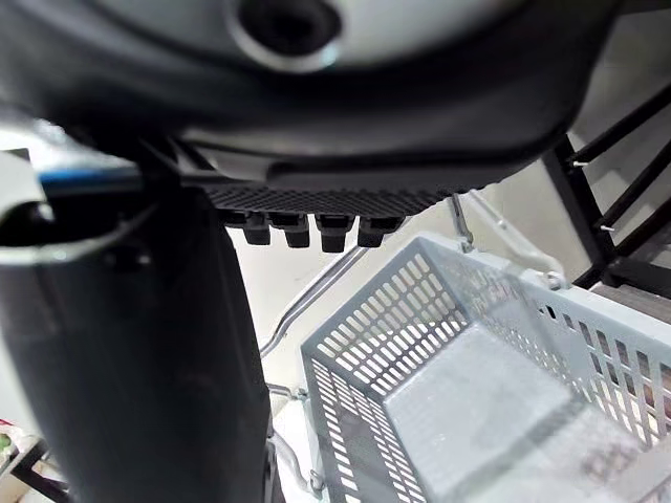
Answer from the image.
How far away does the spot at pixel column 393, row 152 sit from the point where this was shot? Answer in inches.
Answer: Roughly 2.2 in.
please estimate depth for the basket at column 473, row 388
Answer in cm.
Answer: Somewhere near 47.4 cm.
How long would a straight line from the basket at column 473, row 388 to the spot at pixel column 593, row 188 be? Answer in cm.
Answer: It comes to 61.8 cm.
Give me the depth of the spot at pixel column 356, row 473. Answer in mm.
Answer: Approximately 363 mm.
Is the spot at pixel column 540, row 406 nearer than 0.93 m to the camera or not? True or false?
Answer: true
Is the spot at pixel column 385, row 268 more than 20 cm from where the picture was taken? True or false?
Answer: true
